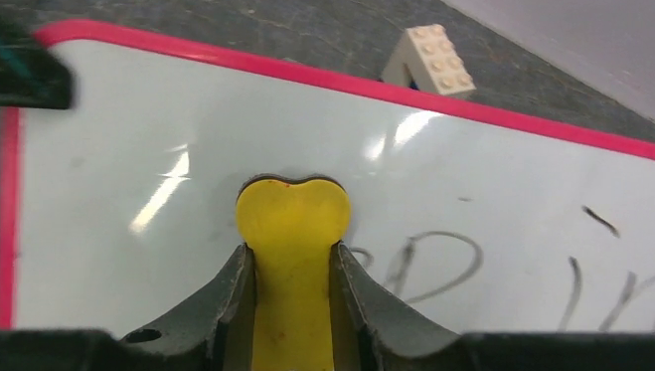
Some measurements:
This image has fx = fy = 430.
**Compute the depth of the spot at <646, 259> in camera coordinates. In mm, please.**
171 mm

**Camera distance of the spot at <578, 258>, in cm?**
16.7 cm

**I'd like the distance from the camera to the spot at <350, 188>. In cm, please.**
14.9 cm

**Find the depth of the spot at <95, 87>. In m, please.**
0.132 m

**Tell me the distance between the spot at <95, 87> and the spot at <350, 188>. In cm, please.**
8.9 cm

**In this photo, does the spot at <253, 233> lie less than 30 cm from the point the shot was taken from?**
yes

